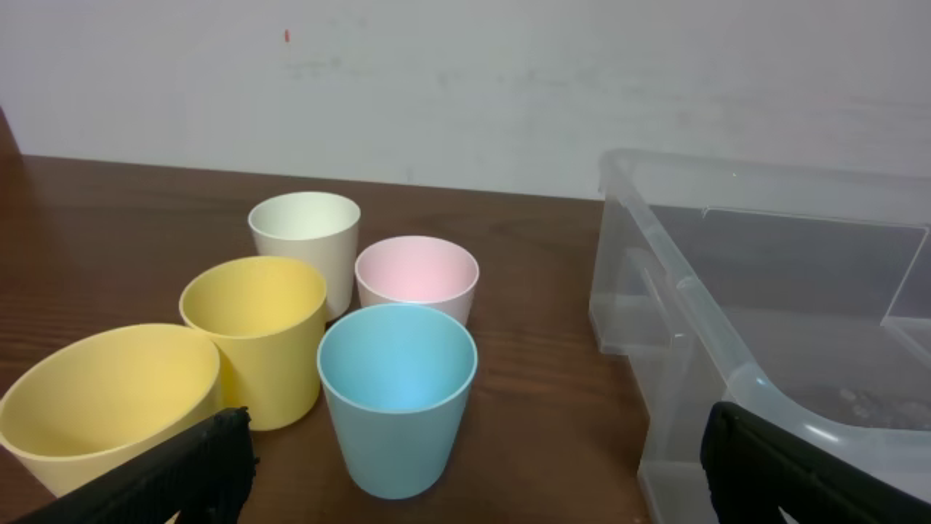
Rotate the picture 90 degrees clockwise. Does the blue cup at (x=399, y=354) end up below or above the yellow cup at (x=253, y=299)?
Below
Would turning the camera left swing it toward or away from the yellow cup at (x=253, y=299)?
Toward
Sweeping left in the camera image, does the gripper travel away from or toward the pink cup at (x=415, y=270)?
Toward
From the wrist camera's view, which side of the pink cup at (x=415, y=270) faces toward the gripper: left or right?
Right
